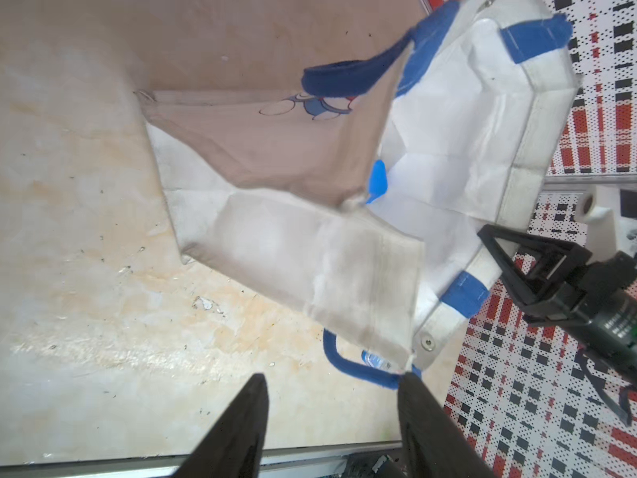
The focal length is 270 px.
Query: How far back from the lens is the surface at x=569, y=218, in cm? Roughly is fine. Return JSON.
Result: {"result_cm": 72}
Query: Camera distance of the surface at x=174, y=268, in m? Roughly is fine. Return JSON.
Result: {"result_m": 0.29}
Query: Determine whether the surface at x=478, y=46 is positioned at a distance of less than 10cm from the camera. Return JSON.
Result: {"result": false}
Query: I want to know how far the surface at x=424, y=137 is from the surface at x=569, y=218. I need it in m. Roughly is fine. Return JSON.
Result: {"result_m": 0.68}
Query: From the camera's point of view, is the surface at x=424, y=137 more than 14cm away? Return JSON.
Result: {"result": true}
